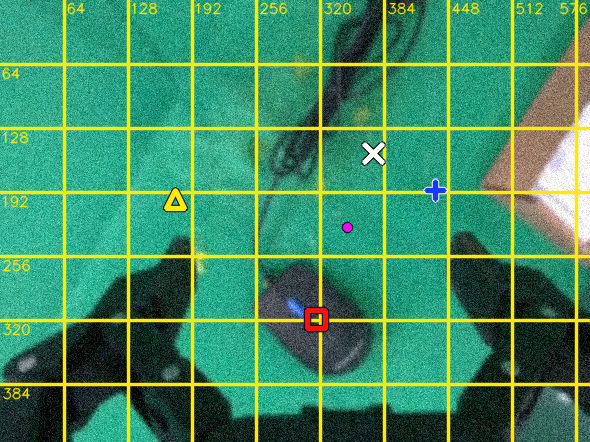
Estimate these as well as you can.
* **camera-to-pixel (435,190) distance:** 326 mm.
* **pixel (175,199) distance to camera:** 264 mm.
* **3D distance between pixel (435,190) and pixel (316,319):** 140 mm.
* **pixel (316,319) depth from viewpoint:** 308 mm.
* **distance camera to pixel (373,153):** 299 mm.
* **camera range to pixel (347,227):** 311 mm.
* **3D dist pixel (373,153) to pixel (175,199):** 145 mm.
